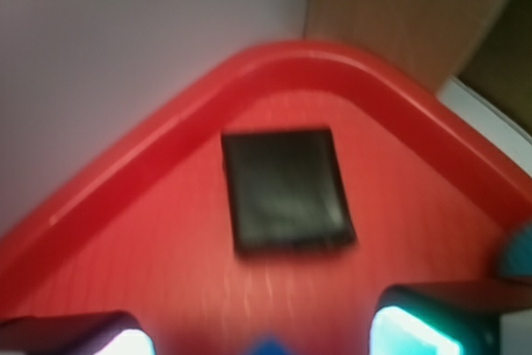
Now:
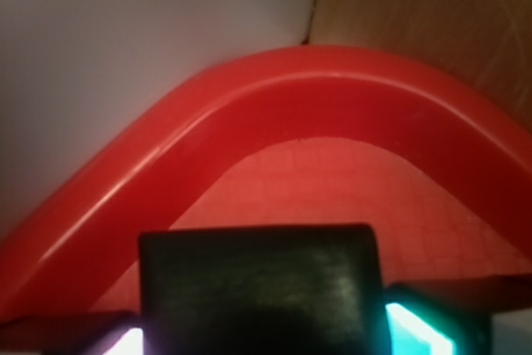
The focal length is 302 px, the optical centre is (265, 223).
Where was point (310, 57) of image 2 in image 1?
[299, 44]
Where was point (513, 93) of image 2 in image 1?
[407, 62]
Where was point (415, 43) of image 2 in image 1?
[358, 38]
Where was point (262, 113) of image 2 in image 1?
[273, 72]
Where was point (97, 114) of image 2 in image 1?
[194, 63]
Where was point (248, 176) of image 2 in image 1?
[264, 107]
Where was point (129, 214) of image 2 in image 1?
[203, 115]
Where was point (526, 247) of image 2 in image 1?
[420, 151]
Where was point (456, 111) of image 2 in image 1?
[374, 72]
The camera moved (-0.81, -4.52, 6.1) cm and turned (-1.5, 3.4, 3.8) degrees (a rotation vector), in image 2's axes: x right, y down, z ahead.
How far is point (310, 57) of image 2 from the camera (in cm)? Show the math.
Match in image 1: (299, 44)
Lens distortion: small
Corrected for the turn = (299, 44) rotated by (1.5, -3.4, -3.8) degrees = (269, 33)
Parallax in x = 269 − 310 = -41 px
Pixels from centre = 269 − 265 = 4 px
Depth = (focal length × move right − pixels from centre × move ahead) ÷ parallax = (302 × (-0.81) − 4 × 6.1) ÷ (-41) = (-244.62 − 24.4) ÷ (-41) = -269.02 ÷ (-41) = 6.6 cm
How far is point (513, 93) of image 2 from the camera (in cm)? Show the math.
Match in image 1: (407, 62)
Lens distortion: too large to triangulate
Depth ≈ 6.2 cm
